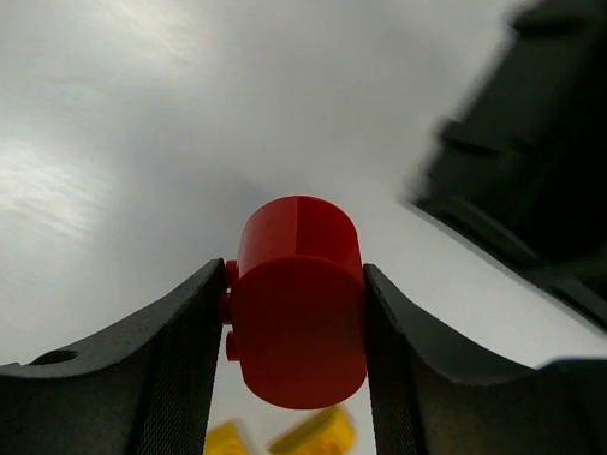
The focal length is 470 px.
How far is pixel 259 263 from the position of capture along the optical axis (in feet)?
0.409

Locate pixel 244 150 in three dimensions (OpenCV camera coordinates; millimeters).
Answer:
(-36, -47, 289)

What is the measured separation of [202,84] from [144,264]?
115mm

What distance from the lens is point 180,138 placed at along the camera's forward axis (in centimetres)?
27.6

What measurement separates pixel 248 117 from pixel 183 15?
66 mm

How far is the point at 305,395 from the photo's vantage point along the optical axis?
148 millimetres

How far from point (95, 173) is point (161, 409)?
213mm

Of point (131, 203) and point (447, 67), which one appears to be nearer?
point (131, 203)

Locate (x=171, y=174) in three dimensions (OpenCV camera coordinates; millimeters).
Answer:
(-79, -32, 281)

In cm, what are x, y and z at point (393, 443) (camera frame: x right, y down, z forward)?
(1.7, 4.2, 9.1)

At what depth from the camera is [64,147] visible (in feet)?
0.853

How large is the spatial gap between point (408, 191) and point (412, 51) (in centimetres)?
9.4

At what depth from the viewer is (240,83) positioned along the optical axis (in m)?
0.277

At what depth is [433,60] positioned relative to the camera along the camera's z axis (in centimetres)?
30.7

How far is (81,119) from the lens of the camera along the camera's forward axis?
0.847ft

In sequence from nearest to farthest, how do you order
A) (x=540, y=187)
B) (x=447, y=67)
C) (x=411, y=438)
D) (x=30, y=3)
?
(x=411, y=438), (x=30, y=3), (x=447, y=67), (x=540, y=187)

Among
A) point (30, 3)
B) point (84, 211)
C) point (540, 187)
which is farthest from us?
point (540, 187)

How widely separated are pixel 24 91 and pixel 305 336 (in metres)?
0.212

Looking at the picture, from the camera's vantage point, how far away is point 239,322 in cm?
13.3

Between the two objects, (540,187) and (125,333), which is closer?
(125,333)

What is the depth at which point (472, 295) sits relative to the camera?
37.5 centimetres

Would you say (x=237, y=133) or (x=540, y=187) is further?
(x=540, y=187)

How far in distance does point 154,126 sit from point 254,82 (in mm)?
64
